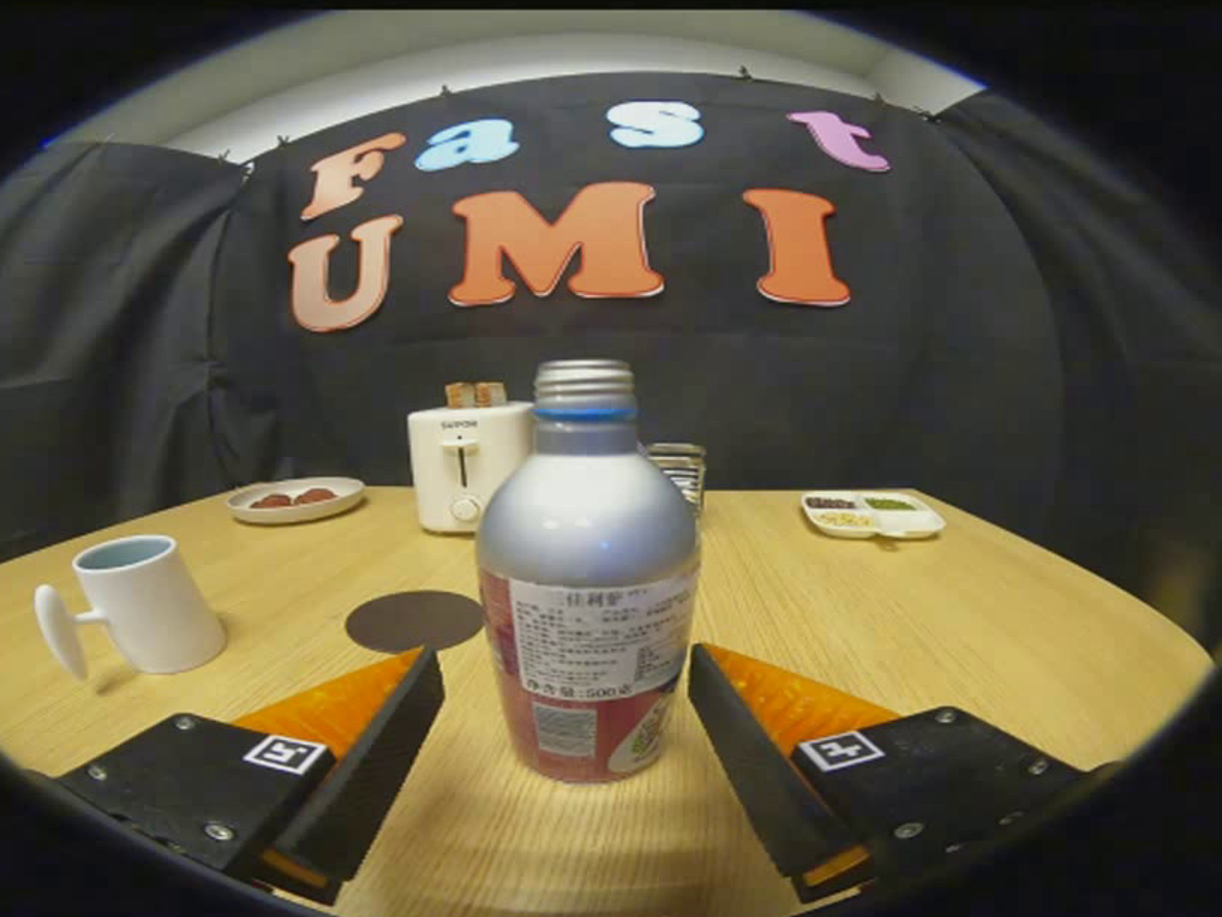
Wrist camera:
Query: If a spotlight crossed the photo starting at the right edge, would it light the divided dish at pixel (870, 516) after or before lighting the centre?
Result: before
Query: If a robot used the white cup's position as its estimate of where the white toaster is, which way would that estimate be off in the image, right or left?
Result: left
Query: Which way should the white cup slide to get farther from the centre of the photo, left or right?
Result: left
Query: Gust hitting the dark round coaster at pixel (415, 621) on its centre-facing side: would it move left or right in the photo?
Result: left
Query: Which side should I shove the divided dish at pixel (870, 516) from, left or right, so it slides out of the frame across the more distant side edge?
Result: right
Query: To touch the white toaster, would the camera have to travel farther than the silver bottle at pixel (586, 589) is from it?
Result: yes
